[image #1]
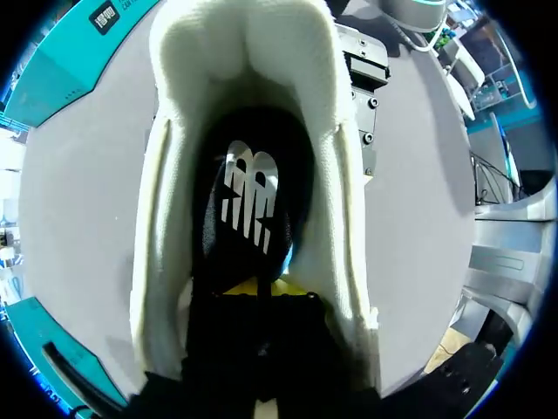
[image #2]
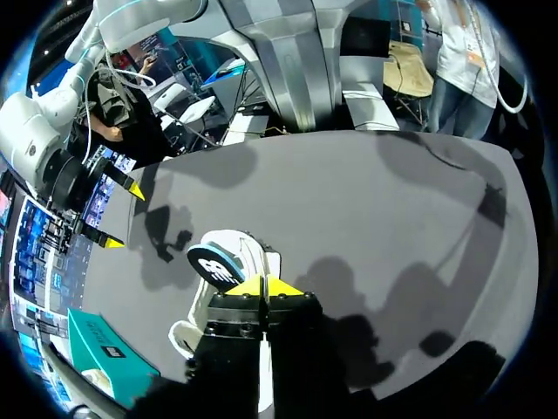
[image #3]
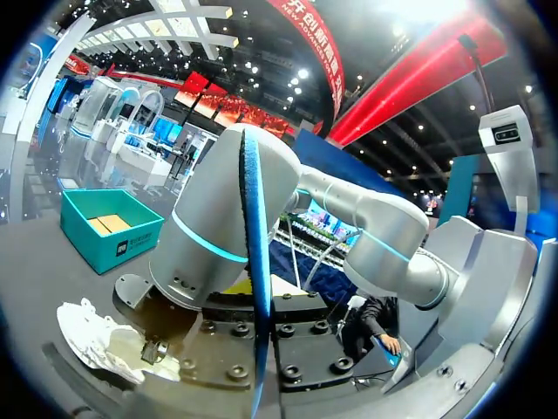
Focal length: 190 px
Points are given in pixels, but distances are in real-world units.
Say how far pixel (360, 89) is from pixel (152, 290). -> 222.9 in
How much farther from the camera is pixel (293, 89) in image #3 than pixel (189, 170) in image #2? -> 173.6 in
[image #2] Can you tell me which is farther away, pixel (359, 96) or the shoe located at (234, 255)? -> Pixel (359, 96)
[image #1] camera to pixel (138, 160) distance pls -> 5.0 in
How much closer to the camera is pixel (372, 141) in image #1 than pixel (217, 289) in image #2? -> 5.9 in
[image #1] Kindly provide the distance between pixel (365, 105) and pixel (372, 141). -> 0.8 in
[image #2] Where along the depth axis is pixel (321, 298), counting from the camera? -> 9.6 in
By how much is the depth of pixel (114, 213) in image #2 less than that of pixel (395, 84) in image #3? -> 74.7 in
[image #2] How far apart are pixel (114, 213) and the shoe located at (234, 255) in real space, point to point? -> 27.1 in
